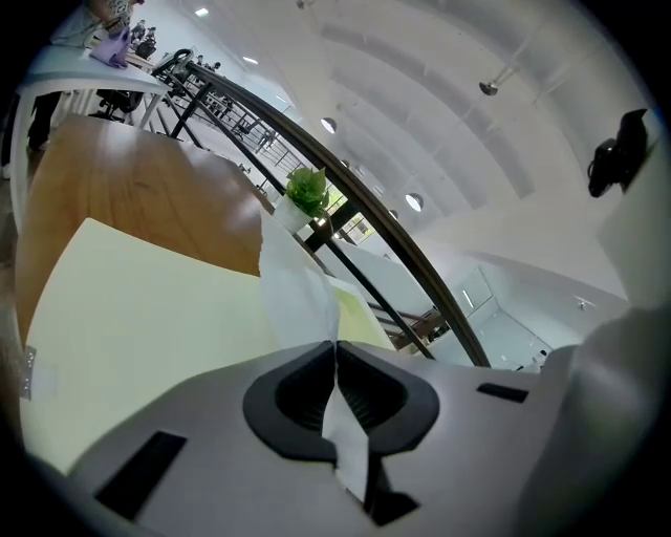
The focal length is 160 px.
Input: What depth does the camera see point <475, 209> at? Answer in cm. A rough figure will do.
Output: 285
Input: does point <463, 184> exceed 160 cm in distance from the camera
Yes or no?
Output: yes
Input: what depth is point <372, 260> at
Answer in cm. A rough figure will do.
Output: 208
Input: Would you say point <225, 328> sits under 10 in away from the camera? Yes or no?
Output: yes
